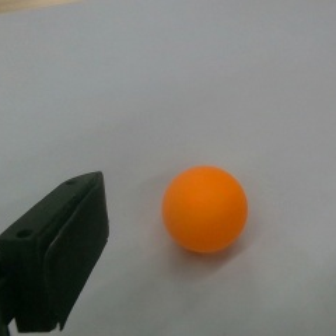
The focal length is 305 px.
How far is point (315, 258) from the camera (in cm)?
15.9
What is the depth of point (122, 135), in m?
0.185
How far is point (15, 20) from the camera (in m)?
0.230
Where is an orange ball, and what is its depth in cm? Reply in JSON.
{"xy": [205, 209], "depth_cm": 12.9}
